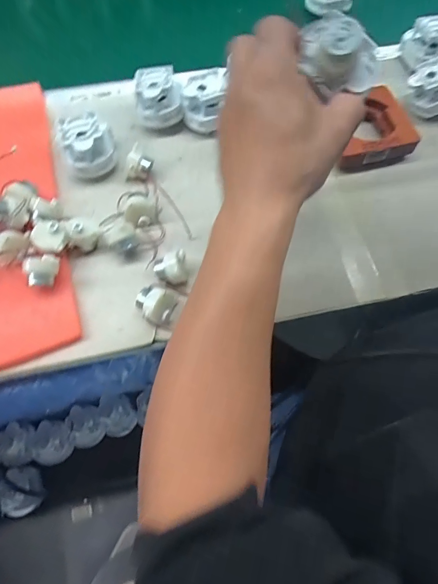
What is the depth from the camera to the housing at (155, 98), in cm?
42.9
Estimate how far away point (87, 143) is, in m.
0.38
